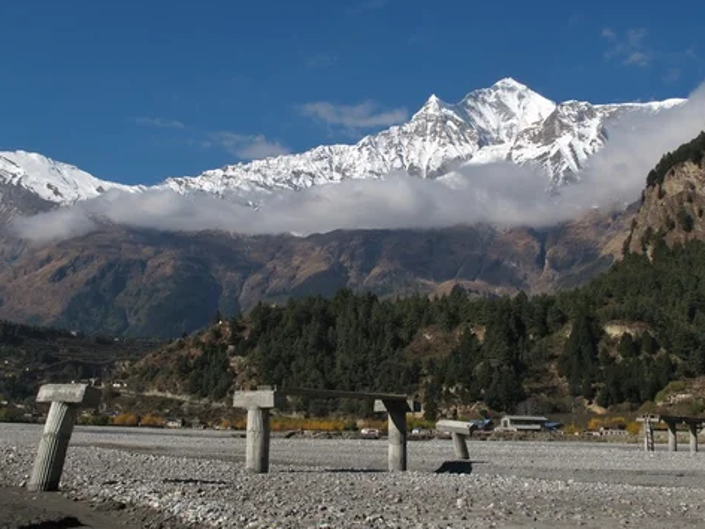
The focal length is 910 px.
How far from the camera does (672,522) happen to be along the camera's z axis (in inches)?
580

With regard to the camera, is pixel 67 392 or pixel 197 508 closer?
pixel 197 508

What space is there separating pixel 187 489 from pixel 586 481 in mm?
11710

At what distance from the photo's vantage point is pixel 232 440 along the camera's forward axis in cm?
6845

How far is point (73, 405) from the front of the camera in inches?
832

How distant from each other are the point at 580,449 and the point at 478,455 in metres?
12.4

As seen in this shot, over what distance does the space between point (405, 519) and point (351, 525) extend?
109 cm

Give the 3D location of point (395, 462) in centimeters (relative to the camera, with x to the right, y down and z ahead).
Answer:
(135, 628, 2877)

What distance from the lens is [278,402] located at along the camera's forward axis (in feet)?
80.9

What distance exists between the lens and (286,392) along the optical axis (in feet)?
80.9

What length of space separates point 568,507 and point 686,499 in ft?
11.5

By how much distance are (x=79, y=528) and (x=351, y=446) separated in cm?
4150

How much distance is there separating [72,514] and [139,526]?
1.74 metres

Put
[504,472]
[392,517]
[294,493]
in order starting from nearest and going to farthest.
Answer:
[392,517] → [294,493] → [504,472]

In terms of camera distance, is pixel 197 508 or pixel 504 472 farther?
pixel 504 472

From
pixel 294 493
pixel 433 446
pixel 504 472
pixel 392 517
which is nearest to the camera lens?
pixel 392 517

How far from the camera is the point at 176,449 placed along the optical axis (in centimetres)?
5045

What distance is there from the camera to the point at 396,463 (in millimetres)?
28717

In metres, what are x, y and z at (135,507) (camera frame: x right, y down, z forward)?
(-4.38, 4.90, 18.43)

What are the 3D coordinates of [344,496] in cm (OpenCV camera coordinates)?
(-17, 480, 1874)

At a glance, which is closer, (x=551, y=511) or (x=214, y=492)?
(x=551, y=511)

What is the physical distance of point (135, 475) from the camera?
25.6m

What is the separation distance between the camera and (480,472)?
97.8 ft
